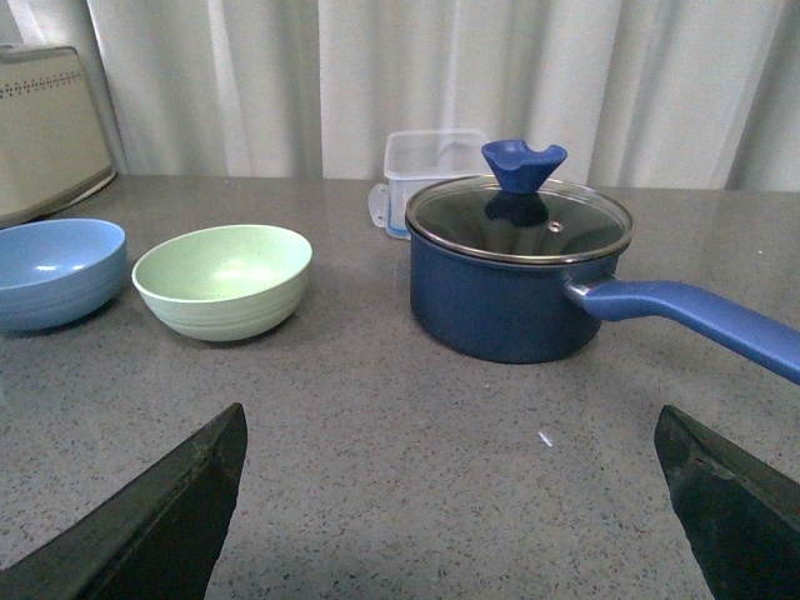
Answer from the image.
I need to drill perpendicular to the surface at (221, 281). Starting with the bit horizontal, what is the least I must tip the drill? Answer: 45°
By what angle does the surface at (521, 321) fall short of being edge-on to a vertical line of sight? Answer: 5°
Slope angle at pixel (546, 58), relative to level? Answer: 89°
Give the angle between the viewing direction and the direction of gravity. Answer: 60°
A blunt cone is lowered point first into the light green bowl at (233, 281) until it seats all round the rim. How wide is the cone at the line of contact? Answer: 13 cm
